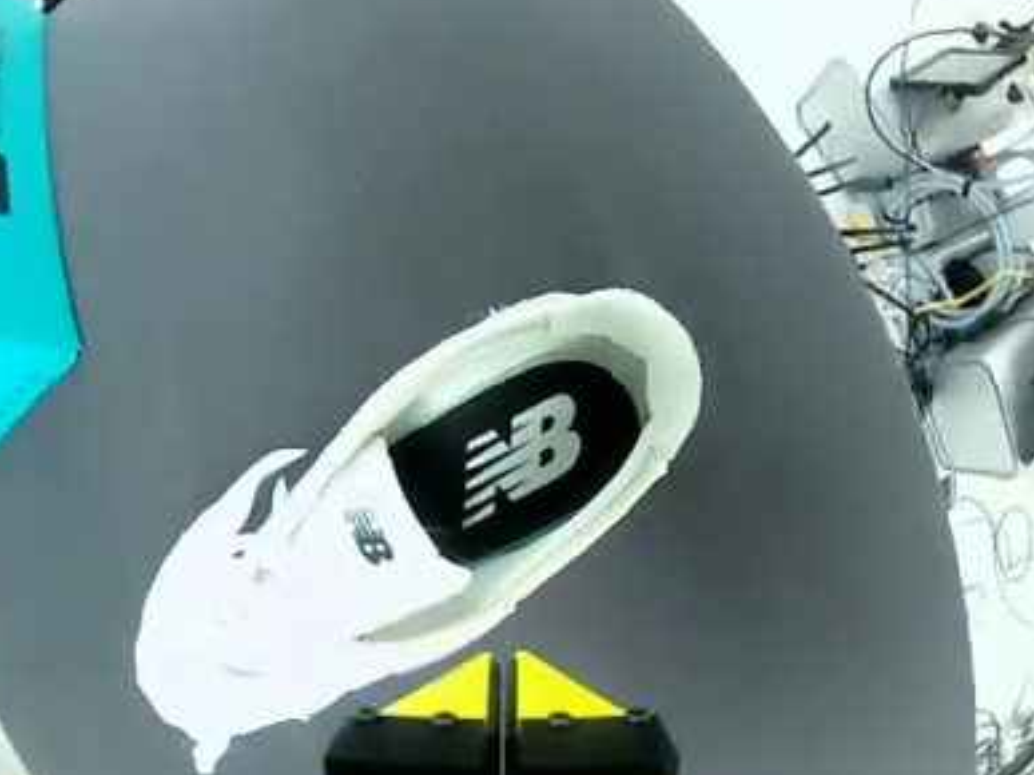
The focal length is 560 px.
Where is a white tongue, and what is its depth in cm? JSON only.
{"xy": [362, 549], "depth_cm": 16.9}
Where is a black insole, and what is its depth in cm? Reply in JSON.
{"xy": [511, 463], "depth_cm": 21.5}
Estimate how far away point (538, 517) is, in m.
0.21
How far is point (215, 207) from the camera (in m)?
0.26
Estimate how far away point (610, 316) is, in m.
0.16
